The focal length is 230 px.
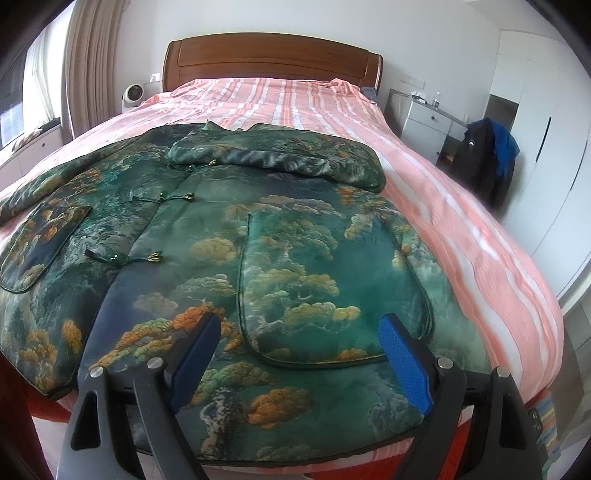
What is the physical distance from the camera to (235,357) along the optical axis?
0.426ft

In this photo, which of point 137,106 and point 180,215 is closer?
point 180,215

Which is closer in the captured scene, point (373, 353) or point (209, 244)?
point (373, 353)

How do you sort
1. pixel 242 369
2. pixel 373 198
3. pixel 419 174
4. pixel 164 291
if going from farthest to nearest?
pixel 419 174
pixel 373 198
pixel 164 291
pixel 242 369

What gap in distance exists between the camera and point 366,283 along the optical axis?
18.9 centimetres

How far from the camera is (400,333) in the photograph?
9.0cm

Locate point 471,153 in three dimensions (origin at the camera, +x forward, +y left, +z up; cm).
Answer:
(123.1, -131.3, 76.8)

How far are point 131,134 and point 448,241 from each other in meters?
0.834

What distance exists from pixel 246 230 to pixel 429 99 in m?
2.528

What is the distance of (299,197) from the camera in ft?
0.897

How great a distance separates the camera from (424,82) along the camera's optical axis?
5.033 feet

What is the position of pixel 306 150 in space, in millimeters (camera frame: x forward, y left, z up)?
(350, -12, 172)

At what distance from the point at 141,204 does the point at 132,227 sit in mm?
47

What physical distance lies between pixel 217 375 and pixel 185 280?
0.263ft

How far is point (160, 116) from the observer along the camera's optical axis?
27.36 inches

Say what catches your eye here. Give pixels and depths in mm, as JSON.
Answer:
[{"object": "bed", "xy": [462, 207], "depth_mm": 423}, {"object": "white nightstand", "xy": [429, 126], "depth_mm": 1435}, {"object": "wooden headboard", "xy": [273, 59], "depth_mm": 1333}]

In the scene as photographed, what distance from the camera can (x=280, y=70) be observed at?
139.7 cm

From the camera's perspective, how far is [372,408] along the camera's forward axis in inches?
4.50
